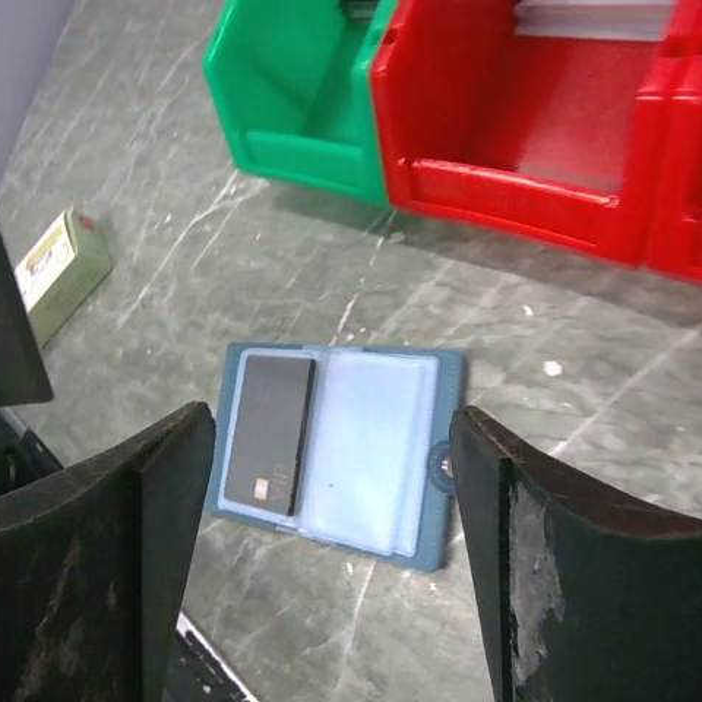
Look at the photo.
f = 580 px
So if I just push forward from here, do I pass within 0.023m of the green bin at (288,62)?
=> nope
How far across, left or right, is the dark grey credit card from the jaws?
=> I'd say 0.048m to the left.
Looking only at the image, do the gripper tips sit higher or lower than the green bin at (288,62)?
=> The gripper tips are lower in the image.
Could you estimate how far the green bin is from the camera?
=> It's about 0.343m away.
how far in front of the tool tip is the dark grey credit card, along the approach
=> The dark grey credit card: 0.069m.
